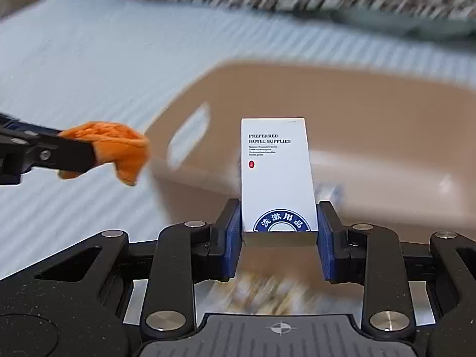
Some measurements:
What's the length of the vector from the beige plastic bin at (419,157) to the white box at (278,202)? 12.7 in.
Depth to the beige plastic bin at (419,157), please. 16.0 in.
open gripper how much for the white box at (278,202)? 1.0 in.
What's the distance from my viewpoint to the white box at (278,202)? 4.9 in.
